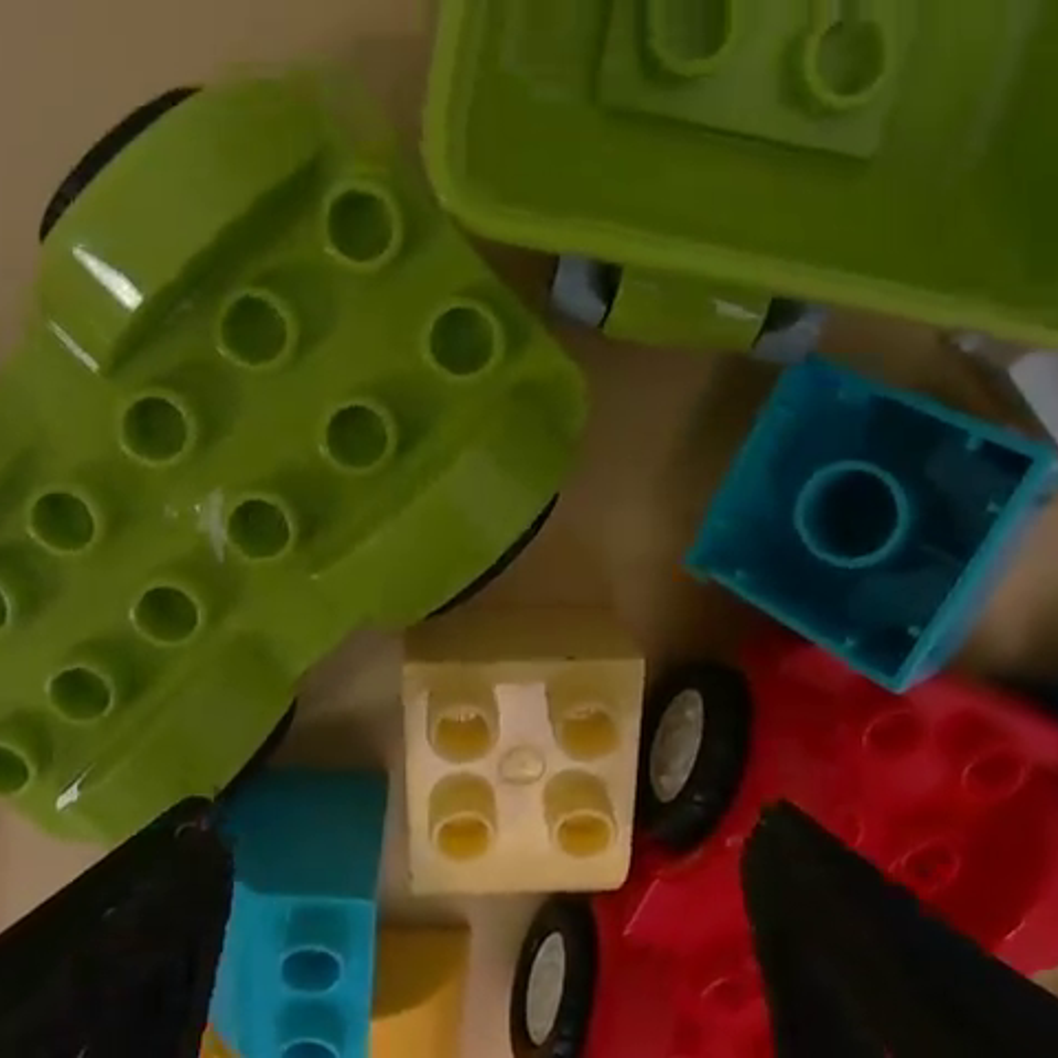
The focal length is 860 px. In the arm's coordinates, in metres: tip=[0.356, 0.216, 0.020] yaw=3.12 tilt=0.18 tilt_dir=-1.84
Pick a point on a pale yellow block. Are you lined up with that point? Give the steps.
Pale yellow block: at (521, 699)
Where the gripper would land: (475, 748)
Offset right in the picture ≈ 0.006 m
Offset up in the picture ≈ 0.007 m
Picture right, in the arm's axes = (cos(yaw), sin(yaw)) = (cos(3.12), sin(3.12)) = (-1.000, 0.022)
Picture up, in the arm's axes = (-sin(yaw), cos(yaw)) = (-0.022, -1.000)
Move = offset right * picture right + offset up * picture up = 0.006 * (-1.000, 0.022) + 0.007 * (-0.022, -1.000) = (-0.006, -0.007) m
Goal = tip + move = (0.356, 0.216) + (-0.006, -0.007) = (0.350, 0.209) m
Distance to move = sqrt((-0.006)^2 + (-0.007)^2) = 0.009 m
Lined up (within 0.02 m)? 0.009 < 0.02, so yes
